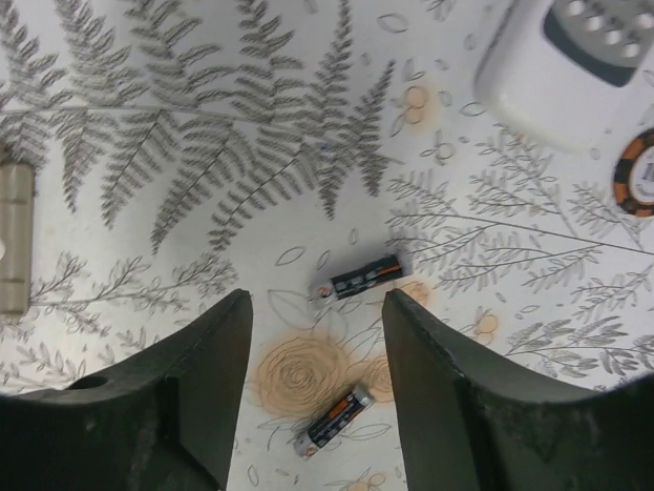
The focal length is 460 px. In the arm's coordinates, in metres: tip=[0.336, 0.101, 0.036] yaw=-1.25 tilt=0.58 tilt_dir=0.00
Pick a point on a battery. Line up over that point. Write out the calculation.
Battery: pixel (313, 438)
Going straight down, the gripper lands at: (300, 263)
Error right in the picture ≈ 0.003 m
Error up in the picture ≈ -0.082 m
Picture right, in the arm's axes = (cos(yaw), sin(yaw)) = (cos(-1.25), sin(-1.25)) = (0.315, -0.949)
Picture up, in the arm's axes = (-sin(yaw), cos(yaw)) = (0.949, 0.315)
Move = error right × picture right + error up × picture up = 0.003 × (0.315, -0.949) + (-0.082) × (0.949, 0.315) = (-0.077, -0.029) m
Goal = tip + move = (0.336, 0.101) + (-0.077, -0.029) = (0.259, 0.072) m
Distance to move = √((-0.077)² + (-0.029)²) = 0.082 m
Already lined up (within 0.02 m)? 0.082 ≥ 0.02, so no
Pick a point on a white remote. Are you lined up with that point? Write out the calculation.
White remote: pixel (578, 33)
Going straight down, the gripper lands at: (300, 263)
Error right in the picture ≈ 0.097 m
Error up in the picture ≈ 0.084 m
Picture right, in the arm's axes = (cos(yaw), sin(yaw)) = (cos(-1.25), sin(-1.25)) = (0.315, -0.949)
Picture up, in the arm's axes = (-sin(yaw), cos(yaw)) = (0.949, 0.315)
Move = error right × picture right + error up × picture up = 0.097 × (0.315, -0.949) + 0.084 × (0.949, 0.315) = (0.110, -0.066) m
Goal = tip + move = (0.336, 0.101) + (0.110, -0.066) = (0.446, 0.035) m
Distance to move = √(0.110² + (-0.066)²) = 0.128 m
Lined up (within 0.02 m)? 0.128 ≥ 0.02, so no
